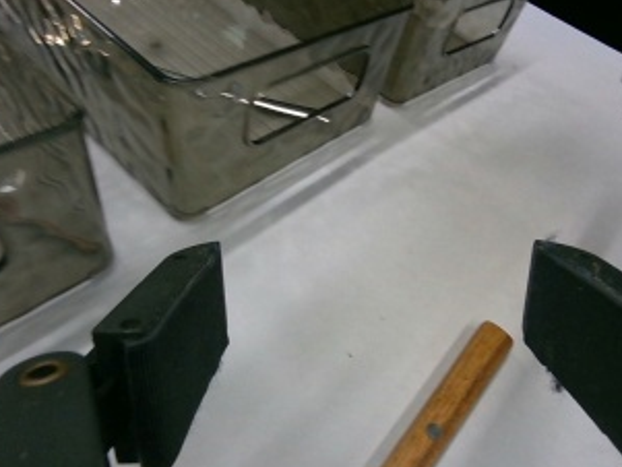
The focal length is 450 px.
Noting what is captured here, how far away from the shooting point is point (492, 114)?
0.32 meters

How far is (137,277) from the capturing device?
191 millimetres

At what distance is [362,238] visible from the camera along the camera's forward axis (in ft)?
0.74

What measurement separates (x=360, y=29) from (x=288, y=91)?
0.09 meters

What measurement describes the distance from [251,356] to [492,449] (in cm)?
10.2

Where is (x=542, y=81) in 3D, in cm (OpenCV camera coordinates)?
(19.8, -13.0, 37.0)

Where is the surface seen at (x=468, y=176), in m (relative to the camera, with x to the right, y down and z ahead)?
(0.098, -0.035, 0.273)

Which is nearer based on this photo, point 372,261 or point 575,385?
point 575,385

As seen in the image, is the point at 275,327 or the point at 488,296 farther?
the point at 488,296

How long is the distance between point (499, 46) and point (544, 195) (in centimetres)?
15.5

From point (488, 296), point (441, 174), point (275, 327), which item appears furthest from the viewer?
point (441, 174)

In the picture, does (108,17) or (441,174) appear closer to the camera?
(441,174)

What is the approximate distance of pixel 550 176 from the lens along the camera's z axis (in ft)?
0.95

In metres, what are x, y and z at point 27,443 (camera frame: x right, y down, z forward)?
(-0.032, 0.024, 0.052)

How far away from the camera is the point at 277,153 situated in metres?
0.23

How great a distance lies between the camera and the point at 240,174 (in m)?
0.22

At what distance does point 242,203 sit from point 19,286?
0.330 ft

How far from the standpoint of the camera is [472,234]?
9.53 inches

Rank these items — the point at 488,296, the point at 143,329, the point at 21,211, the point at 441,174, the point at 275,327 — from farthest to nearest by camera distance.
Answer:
the point at 441,174 → the point at 488,296 → the point at 275,327 → the point at 21,211 → the point at 143,329

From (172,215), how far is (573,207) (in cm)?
23.9

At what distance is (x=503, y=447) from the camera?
17.1 centimetres

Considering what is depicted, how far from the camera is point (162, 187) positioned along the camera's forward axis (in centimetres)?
20.6

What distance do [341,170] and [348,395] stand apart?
12.8cm
